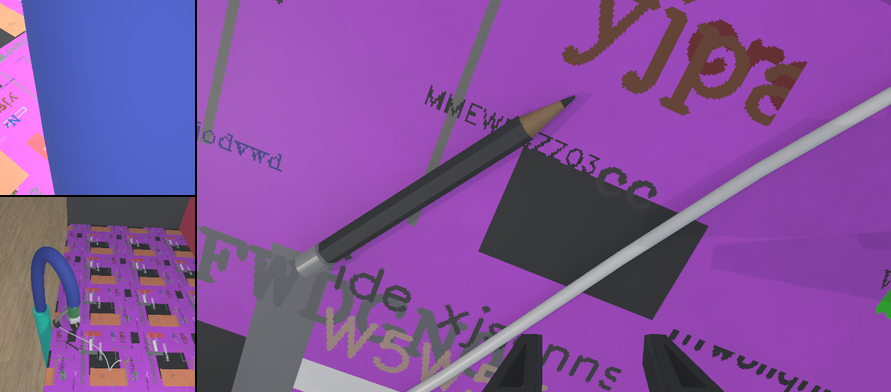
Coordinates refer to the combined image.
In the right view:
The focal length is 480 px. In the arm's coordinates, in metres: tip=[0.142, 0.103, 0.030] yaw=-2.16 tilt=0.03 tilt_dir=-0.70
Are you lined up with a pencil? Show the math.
Pencil: pixel (427, 189)
Spot straight below the gripper: (580, 252)
Error right in the picture ~ -0.049 m
Error up in the picture ~ 0.026 m
Picture right, in the arm's axes = (cos(yaw), sin(yaw)) = (cos(-2.16), sin(-2.16)) = (-0.556, -0.831)
Picture up, in the arm's axes = (-sin(yaw), cos(yaw)) = (0.831, -0.556)
Move = error right * picture right + error up * picture up = -0.049 * (-0.556, -0.831) + 0.026 * (0.831, -0.556) = (0.049, 0.026) m
Goal = tip + move = (0.142, 0.103) + (0.049, 0.026) = (0.191, 0.129) m
Distance to move = sqrt(0.049**2 + 0.026**2) = 0.055 m
Lined up (within 0.02 m)? 0.055 >= 0.02, so no
